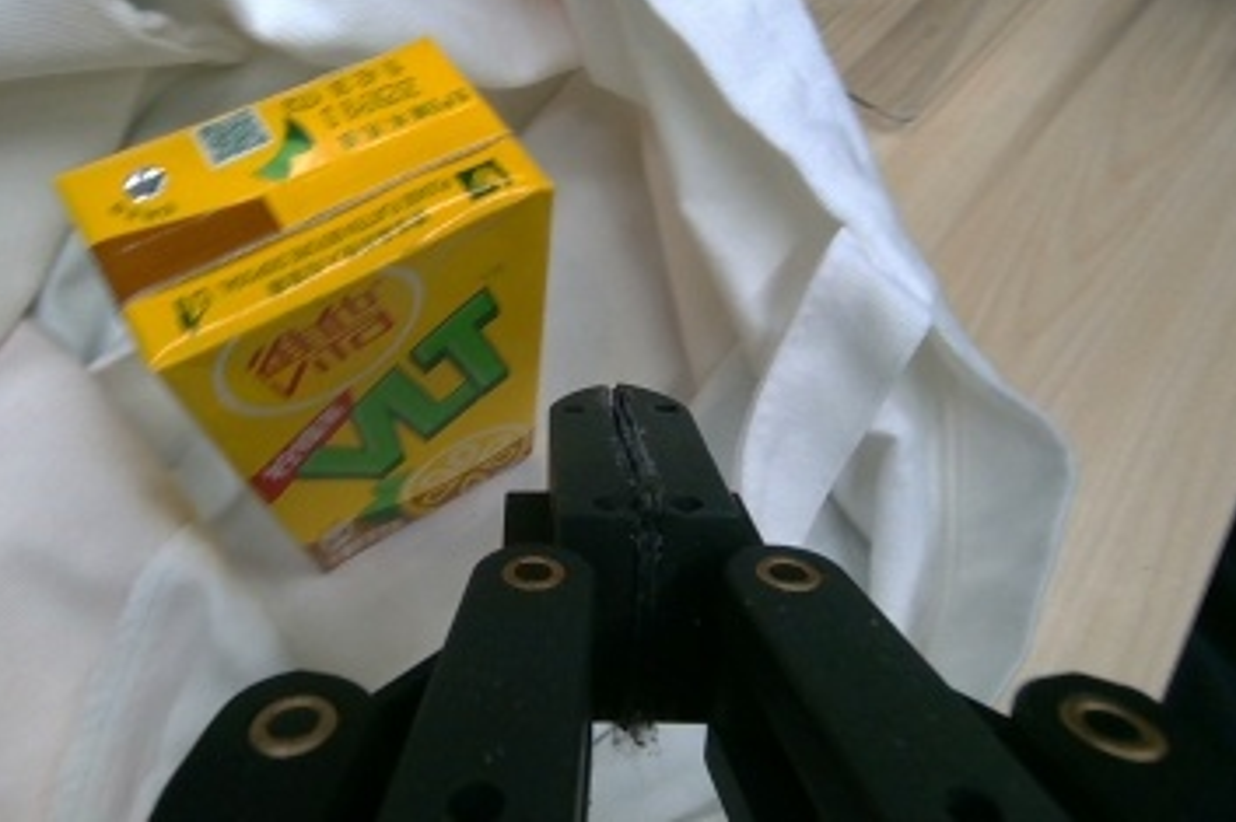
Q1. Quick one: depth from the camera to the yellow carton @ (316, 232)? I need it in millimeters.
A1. About 108 mm from the camera.

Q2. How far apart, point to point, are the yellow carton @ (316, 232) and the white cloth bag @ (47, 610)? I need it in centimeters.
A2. About 9.7 cm.

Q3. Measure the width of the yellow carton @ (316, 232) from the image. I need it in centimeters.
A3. Around 6.1 cm, I'd say.

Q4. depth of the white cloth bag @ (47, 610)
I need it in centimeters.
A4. It's roughly 14.5 cm from the lens.

